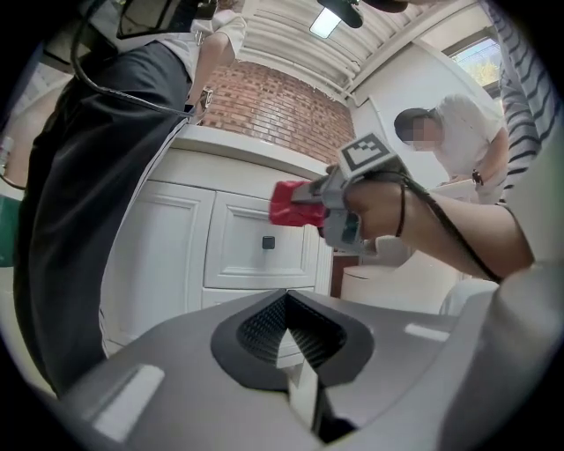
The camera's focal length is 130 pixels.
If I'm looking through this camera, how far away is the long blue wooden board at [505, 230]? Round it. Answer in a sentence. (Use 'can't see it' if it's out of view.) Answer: can't see it
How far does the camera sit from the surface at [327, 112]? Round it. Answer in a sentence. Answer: Judging by eye, the surface at [327, 112] is 119 centimetres from the camera.
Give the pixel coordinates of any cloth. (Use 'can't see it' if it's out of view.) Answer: [286, 202]
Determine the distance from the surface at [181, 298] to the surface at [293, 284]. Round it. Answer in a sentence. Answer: The real-world distance between the surface at [181, 298] and the surface at [293, 284] is approximately 27 centimetres.
